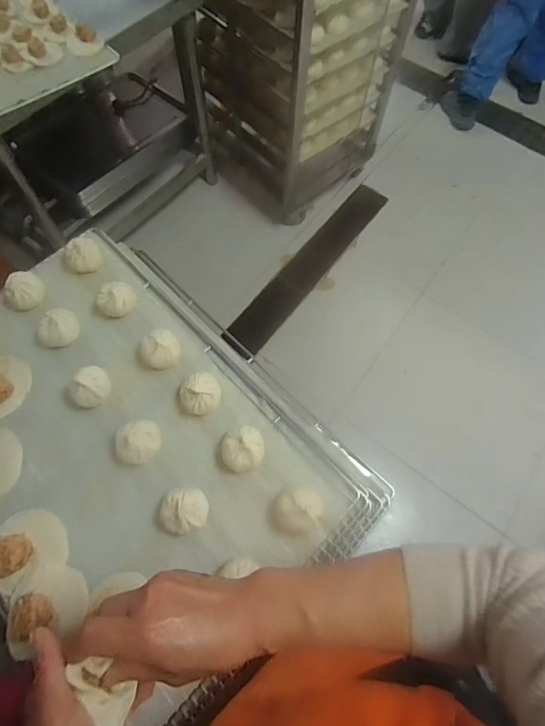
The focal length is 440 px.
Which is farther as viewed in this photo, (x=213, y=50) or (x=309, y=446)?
(x=213, y=50)

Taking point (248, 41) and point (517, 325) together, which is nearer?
point (248, 41)

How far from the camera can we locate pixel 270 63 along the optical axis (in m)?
1.216

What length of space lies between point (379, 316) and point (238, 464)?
117.2 centimetres

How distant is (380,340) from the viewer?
1.592 m

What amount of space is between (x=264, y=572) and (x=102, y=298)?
450 millimetres

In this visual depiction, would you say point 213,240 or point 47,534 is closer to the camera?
point 47,534

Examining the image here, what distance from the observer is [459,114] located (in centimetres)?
188.8

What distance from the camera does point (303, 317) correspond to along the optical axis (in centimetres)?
160.4

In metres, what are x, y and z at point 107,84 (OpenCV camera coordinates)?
(-0.633, -1.082, 1.599)

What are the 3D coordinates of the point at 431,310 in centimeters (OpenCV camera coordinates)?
(59.6, -20.7, 160.8)

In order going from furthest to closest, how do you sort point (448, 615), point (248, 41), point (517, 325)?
point (517, 325), point (248, 41), point (448, 615)

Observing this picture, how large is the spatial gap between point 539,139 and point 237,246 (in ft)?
5.196

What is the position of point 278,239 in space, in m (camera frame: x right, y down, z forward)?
(0.027, -0.499, 1.681)

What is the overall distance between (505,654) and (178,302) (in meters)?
0.596

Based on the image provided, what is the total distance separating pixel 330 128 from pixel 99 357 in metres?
1.193

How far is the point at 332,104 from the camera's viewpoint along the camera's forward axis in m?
1.329

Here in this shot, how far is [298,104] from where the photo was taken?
45.62 inches

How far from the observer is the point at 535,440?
1435 millimetres

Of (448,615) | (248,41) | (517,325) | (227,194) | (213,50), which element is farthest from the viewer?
(227,194)

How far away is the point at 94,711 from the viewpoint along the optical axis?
347 millimetres

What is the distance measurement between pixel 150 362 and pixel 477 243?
147.8cm

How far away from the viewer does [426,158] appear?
1794mm
